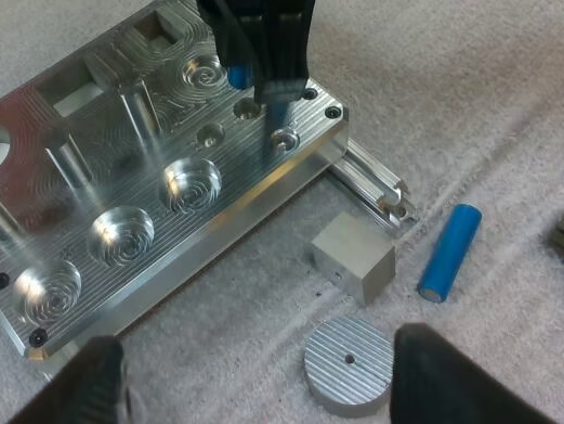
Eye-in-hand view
Question: Drawing a vertical divider line midway between the grey ribbed disc and the blue cylinder located at (454, 242), which side of it is the blue cylinder located at (454, 242) on, left or right?
A) right B) left
Answer: A

Question: To push the blue cylinder located at (454, 242) off the nearer of the photo's left and right edges, which side of it do I poke, right or left?
A) left B) right
Answer: A

